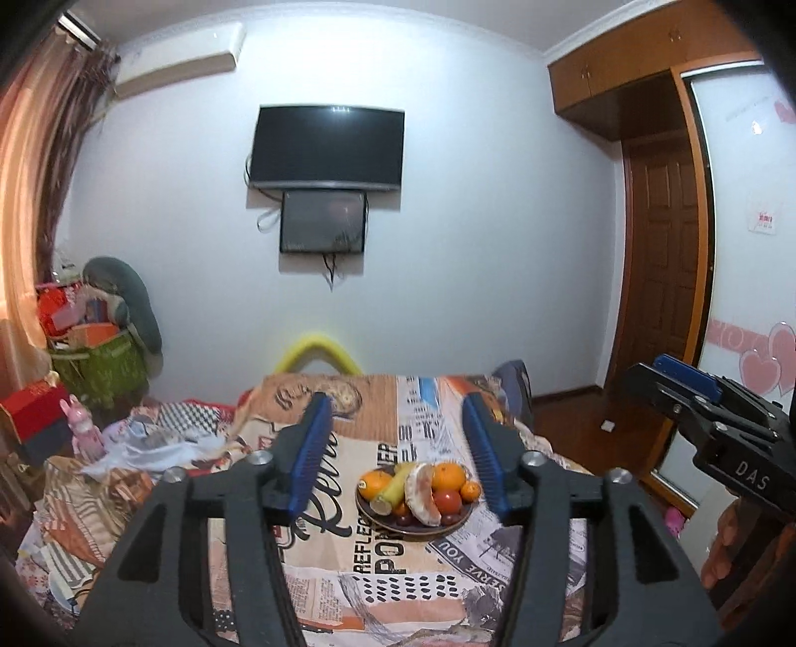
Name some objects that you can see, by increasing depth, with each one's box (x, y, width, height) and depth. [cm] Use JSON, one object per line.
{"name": "brown fruit plate", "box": [355, 465, 122, 75], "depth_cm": 35.9}
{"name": "peeled pomelo segment", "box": [404, 463, 37, 64], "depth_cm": 39.0}
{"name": "red tomato", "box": [433, 490, 29, 25], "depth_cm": 40.0}
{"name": "orange fruit", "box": [460, 481, 22, 22], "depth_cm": 42.3}
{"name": "orange fruit", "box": [357, 470, 36, 31], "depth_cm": 42.6}
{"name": "orange fruit", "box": [431, 462, 36, 29], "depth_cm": 45.2}
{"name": "black wall-mounted television", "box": [250, 106, 154, 85], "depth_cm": 118.9}

